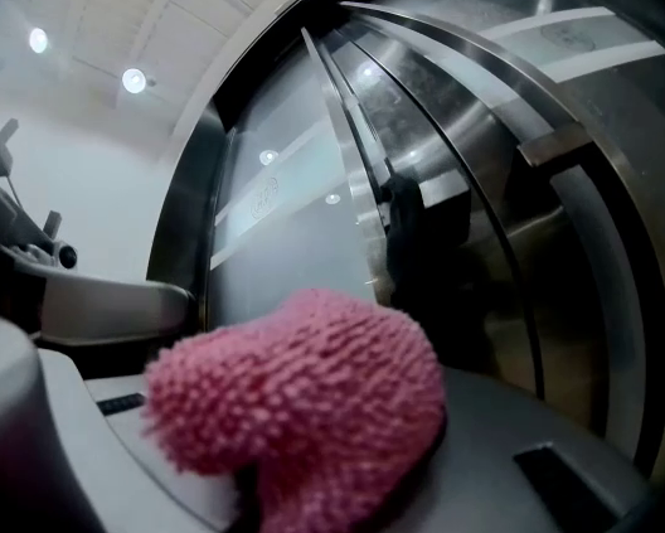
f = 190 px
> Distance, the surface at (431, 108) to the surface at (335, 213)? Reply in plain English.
Straight line: 9.6 inches.
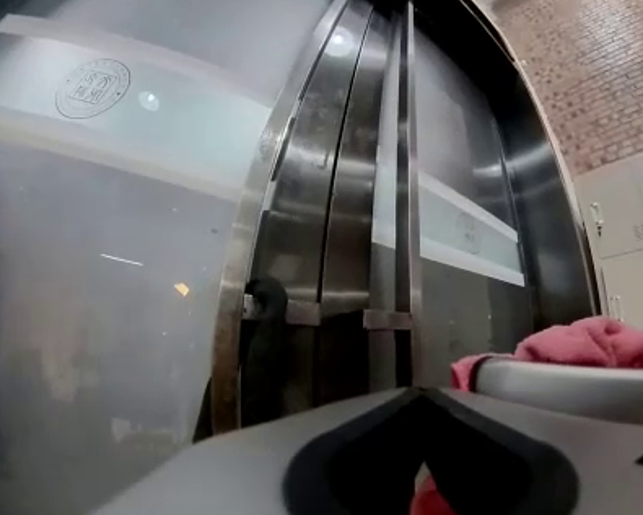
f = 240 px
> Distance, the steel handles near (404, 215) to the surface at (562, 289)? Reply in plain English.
Straight line: 30.3 inches.
